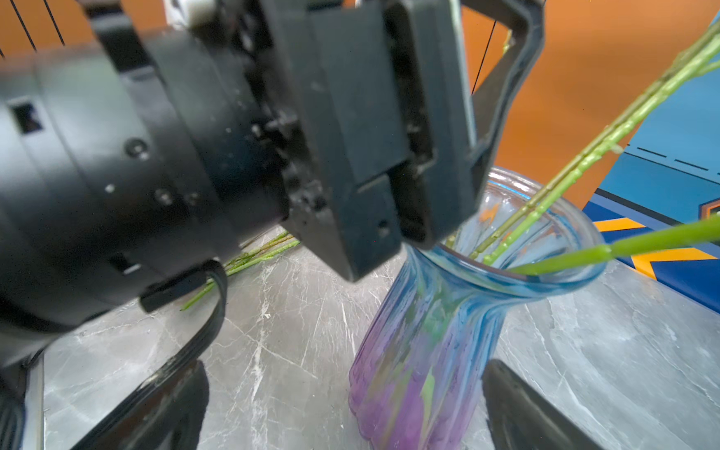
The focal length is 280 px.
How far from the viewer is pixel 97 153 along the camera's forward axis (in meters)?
0.05

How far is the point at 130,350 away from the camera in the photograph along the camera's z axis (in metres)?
0.28

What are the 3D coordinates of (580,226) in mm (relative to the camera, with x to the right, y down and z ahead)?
(110, 0, 145)

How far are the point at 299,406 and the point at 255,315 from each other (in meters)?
0.11

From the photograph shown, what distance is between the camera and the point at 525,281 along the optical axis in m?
0.11

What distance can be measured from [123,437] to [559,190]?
0.20 meters

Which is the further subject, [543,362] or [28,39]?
[28,39]

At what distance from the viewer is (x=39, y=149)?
4.7 centimetres

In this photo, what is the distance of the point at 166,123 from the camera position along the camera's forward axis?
5.5 centimetres

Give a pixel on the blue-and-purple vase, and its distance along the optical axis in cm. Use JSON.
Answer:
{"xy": [429, 339], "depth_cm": 16.7}

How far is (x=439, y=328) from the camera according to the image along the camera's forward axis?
0.16 metres

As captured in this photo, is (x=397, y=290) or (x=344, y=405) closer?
(x=397, y=290)

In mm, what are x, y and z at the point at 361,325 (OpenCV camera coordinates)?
(0, 112, 335)

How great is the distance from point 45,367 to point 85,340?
0.03 metres

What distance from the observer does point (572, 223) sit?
0.15 m

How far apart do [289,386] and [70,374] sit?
0.21 m

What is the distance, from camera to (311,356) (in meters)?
0.30

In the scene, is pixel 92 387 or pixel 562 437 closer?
pixel 562 437
